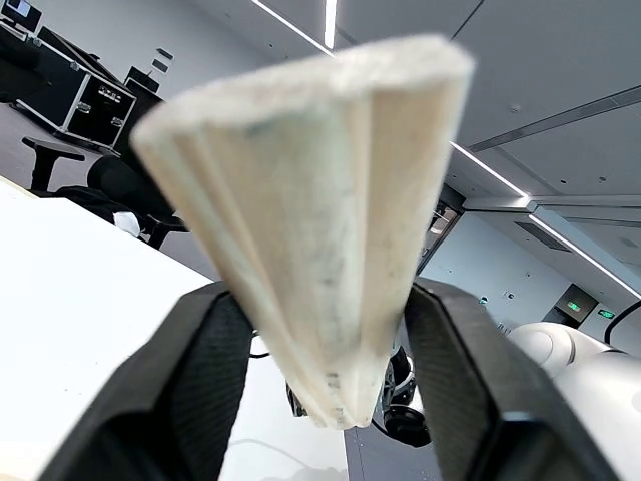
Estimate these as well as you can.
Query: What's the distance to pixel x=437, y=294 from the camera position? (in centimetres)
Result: Around 7.1 centimetres.
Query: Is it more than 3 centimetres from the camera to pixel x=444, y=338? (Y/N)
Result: Y
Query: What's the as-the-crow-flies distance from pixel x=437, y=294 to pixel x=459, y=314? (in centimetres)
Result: I'd say 0.8 centimetres.
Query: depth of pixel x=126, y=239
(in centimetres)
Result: 65.3 centimetres from the camera.
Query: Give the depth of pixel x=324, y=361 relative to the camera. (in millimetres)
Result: Somewhere near 90 millimetres.
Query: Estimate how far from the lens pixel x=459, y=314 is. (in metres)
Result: About 0.064 metres from the camera.
